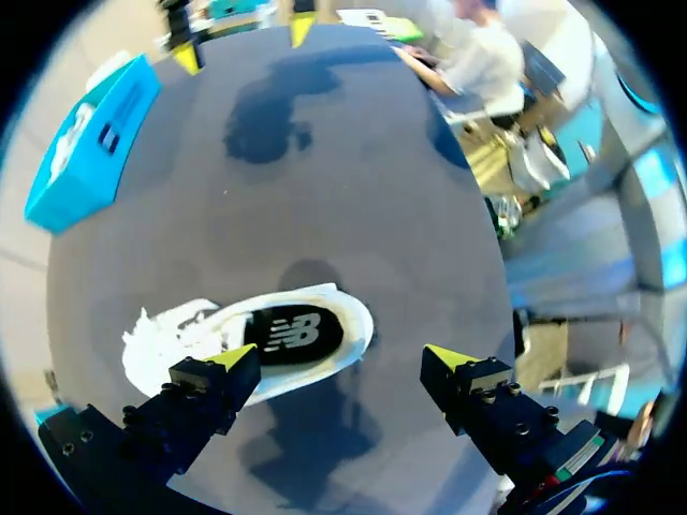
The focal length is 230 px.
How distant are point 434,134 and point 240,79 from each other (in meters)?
0.408

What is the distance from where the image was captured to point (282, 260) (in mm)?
257

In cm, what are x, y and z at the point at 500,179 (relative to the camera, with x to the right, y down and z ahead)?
(126.6, -66.1, 140.0)

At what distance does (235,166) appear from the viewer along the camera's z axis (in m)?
0.276

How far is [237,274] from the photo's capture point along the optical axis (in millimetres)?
246

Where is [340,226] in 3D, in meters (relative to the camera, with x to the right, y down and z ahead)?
(-0.001, -0.044, 0.276)

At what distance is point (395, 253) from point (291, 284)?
13.1cm

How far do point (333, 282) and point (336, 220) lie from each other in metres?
0.077

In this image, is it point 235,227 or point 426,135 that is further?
point 426,135

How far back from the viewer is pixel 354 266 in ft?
0.875

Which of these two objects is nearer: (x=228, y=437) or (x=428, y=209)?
(x=228, y=437)

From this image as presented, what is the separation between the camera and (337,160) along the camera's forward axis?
29.8cm

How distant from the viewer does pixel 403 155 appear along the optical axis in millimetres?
317

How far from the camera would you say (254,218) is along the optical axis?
0.863 ft

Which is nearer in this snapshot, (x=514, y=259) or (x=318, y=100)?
(x=318, y=100)

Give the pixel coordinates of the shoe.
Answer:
(215, 334)

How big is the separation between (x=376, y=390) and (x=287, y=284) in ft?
0.534

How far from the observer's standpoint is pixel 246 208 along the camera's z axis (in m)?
0.264
